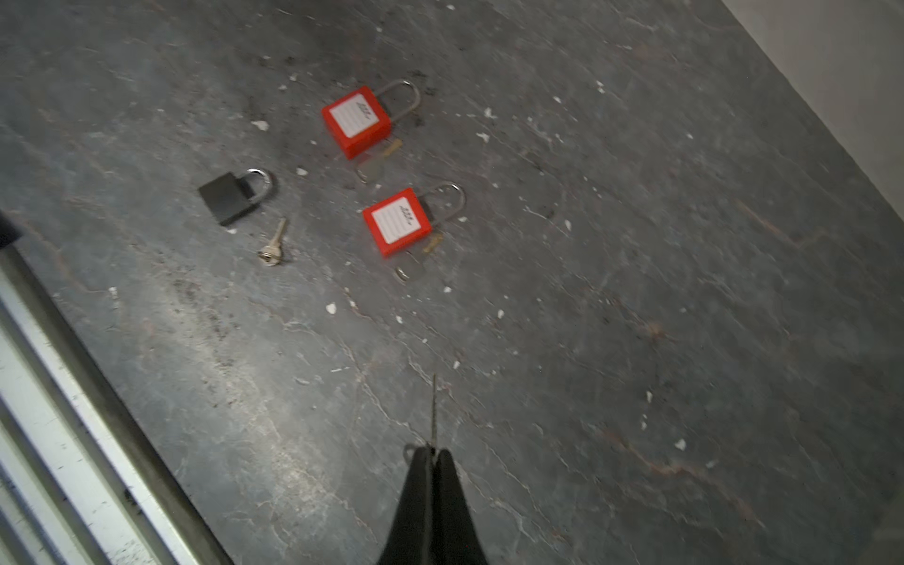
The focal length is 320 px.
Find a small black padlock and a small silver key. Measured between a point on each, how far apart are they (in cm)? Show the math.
Small black padlock: pixel (230, 198), depth ~ 24.8 cm
Small silver key: pixel (271, 252), depth ~ 25.5 cm
Gap in the image plane ~ 4.8 cm
Depth gap = 25.5 - 24.8 = 0.7 cm
Straight-line distance = sqrt(gap in the image plane**2 + depth gap**2) = sqrt(4.8**2 + 0.7**2) = 4.9 cm
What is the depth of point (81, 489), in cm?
21.6
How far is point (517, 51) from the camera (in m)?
0.324
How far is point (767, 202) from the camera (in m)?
0.340
